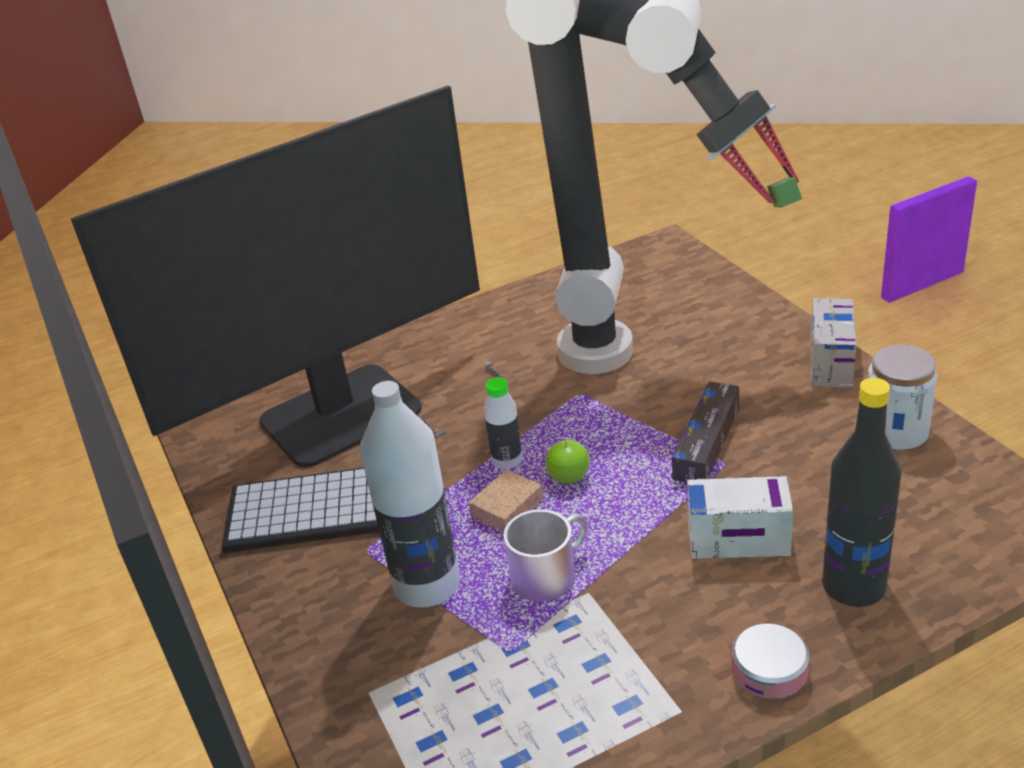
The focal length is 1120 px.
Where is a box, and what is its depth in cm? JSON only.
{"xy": [705, 432], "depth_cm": 157.0}
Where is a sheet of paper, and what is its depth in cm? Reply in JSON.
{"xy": [526, 699], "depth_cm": 128.7}
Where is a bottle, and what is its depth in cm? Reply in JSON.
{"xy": [502, 425], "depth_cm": 157.0}
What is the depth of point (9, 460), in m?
3.280
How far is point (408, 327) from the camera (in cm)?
195.3
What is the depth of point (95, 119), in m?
4.990
